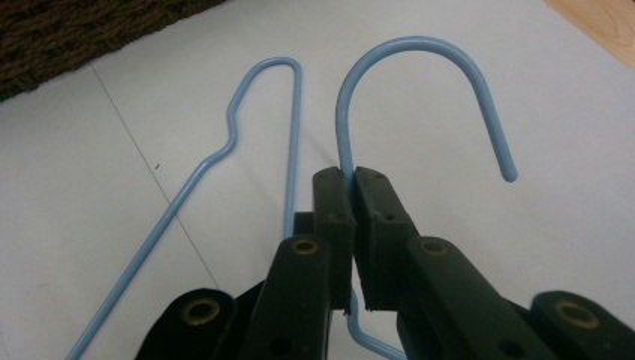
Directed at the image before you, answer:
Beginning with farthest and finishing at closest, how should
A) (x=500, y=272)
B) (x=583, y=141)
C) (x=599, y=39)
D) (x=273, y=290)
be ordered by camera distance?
(x=599, y=39) → (x=583, y=141) → (x=500, y=272) → (x=273, y=290)

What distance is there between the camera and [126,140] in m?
0.189

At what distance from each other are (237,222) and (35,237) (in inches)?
4.08

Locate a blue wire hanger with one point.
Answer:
(418, 44)

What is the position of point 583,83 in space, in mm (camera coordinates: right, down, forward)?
(180, -65, 219)

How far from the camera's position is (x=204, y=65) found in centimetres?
21.0

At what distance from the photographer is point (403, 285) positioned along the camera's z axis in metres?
0.074

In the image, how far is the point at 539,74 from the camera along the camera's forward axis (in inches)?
8.65

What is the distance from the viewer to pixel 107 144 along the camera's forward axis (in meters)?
0.187

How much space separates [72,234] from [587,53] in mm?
345

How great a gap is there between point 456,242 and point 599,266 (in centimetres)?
7.9

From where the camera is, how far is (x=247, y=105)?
0.201m

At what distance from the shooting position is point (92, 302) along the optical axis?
158 mm

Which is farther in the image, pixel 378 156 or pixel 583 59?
pixel 583 59

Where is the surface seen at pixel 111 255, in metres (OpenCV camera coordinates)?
(-0.105, 0.039, 0.166)

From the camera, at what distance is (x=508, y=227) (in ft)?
0.593

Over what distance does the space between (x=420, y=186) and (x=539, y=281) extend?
3.10 inches

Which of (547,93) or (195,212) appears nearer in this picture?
(195,212)
